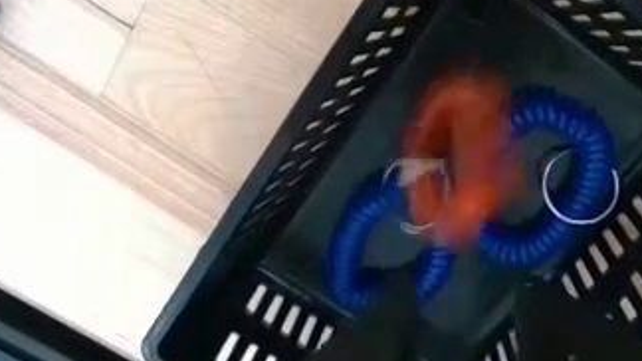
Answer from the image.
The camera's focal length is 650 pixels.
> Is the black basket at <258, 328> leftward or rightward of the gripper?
left
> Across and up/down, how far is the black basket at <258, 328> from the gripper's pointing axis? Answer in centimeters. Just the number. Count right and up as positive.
-6.1, -5.8
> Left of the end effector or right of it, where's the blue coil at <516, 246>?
right
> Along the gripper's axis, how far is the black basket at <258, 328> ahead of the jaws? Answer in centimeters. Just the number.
8.4
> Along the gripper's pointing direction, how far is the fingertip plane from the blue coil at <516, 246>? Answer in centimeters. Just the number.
9.5
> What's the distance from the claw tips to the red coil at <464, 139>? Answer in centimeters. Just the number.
9.7
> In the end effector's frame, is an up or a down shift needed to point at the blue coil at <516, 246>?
down
